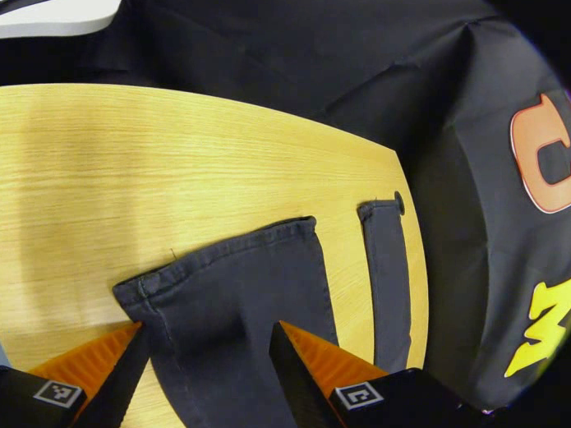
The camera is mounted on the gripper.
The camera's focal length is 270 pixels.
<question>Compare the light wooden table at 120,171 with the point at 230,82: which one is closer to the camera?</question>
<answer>light wooden table at 120,171</answer>
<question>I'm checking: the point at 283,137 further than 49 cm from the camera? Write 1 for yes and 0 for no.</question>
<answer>0</answer>
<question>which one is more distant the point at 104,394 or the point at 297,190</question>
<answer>point at 297,190</answer>
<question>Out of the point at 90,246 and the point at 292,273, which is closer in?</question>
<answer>point at 90,246</answer>
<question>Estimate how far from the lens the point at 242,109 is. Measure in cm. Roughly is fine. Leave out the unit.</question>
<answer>26</answer>
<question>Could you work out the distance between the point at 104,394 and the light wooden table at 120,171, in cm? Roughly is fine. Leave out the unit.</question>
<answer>15</answer>
